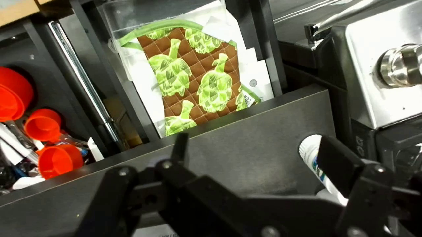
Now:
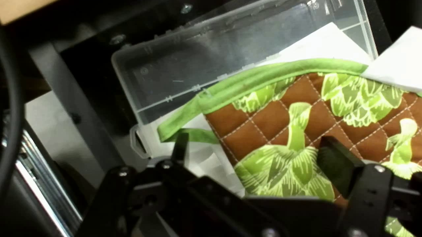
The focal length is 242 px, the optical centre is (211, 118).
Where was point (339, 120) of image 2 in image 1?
[193, 49]
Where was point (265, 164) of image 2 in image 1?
[159, 61]
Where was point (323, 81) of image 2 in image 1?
[185, 31]
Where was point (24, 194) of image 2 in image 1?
[65, 60]
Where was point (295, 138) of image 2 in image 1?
[172, 53]
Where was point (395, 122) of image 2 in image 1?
[217, 54]
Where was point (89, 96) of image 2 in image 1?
[92, 23]
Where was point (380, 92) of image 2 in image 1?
[211, 40]
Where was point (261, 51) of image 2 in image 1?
[178, 10]
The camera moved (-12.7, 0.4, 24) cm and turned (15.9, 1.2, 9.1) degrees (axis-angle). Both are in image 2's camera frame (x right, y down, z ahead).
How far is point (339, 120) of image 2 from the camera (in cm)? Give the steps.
Same point in image 1: (193, 49)
Lens distortion: small
Without the rotation = (193, 49) rotated by (-15.9, -1.2, -9.1) degrees = (184, 122)
Parallax in x = 184 - 339 = -155 px
Pixels from centre = 184 - 211 = -27 px
Depth = (focal length * move right - pixels from centre * move ahead) / parallax = (242 * (-12.7) - (-27) * 24) / (-155) = (-3073.4 - (-648)) / (-155) = -2425.4 / (-155) = 15.6 cm
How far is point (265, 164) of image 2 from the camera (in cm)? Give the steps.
Same point in image 1: (159, 61)
Lens distortion: small
Without the rotation = (159, 61) rotated by (-15.9, -1.2, -9.1) degrees = (152, 138)
Parallax in x = 152 - 265 = -113 px
Pixels from centre = 152 - 211 = -59 px
Depth = (focal length * move right - pixels from centre * move ahead) / parallax = (242 * (-12.7) - (-59) * 24) / (-113) = (-3073.4 - (-1416)) / (-113) = -1657.4 / (-113) = 14.7 cm
